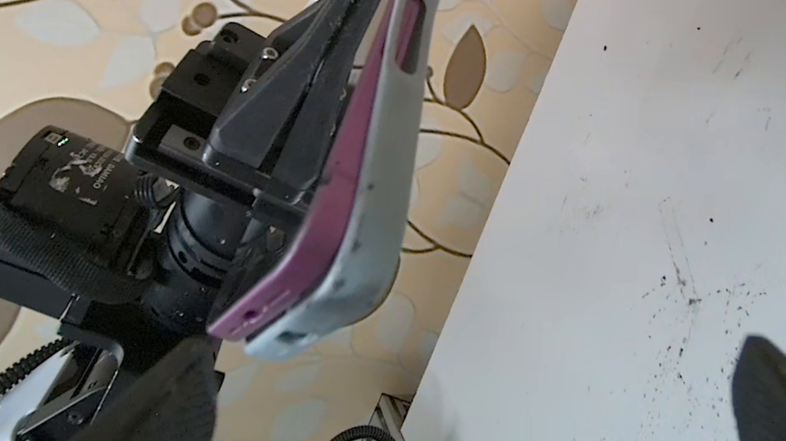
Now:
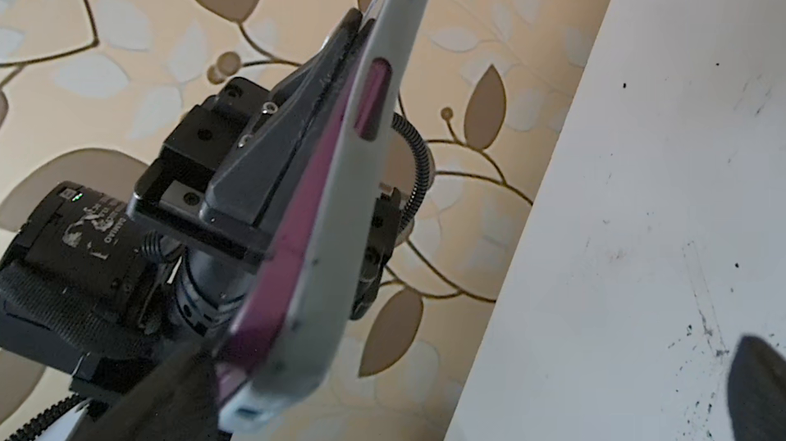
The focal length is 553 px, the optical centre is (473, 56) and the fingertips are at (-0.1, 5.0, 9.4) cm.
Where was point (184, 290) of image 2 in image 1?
[178, 236]
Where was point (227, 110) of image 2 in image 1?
[224, 55]
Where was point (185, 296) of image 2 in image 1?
[180, 242]
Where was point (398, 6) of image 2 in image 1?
out of view
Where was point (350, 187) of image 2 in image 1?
[395, 117]
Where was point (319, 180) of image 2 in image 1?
[365, 110]
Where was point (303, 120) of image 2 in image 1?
[313, 64]
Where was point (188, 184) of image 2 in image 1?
[187, 128]
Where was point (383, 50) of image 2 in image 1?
out of view
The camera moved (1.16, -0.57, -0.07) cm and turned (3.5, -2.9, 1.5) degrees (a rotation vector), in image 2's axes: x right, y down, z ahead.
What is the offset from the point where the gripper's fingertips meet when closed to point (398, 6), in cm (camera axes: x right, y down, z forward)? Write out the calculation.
Match in image 1: out of view, so can't triangulate
Depth ~ 14.3 cm
Right of the camera = (x - centre x) * depth / focal length = (398 - 473) * 14.3 / 553 = -1.9 cm
Down from the camera = (y - centre y) * depth / focal length = (6 - 56) * 14.3 / 553 = -1.3 cm
From the fingertips = (right, down, depth) - fingertips = (-1.9, -1.3, 14.3) - (-0.1, 5.0, 9.4) = (-1.8, -6.3, 4.9) cm
Would the fingertips close on that exact spot? no
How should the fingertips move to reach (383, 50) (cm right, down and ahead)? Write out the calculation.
Match in image 1: out of view, so can't triangulate
Depth ~ 13.3 cm
Right of the camera = (x - centre x) * depth / focal length = (383 - 473) * 13.3 / 553 = -2.2 cm
Down from the camera = (y - centre y) * depth / focal length = (50 - 56) * 13.3 / 553 = -0.1 cm
From the fingertips = (right, down, depth) - fingertips = (-2.2, -0.1, 13.3) - (-0.1, 5.0, 9.4) = (-2.1, -5.1, 3.9) cm
Would the fingertips close on that exact spot? no
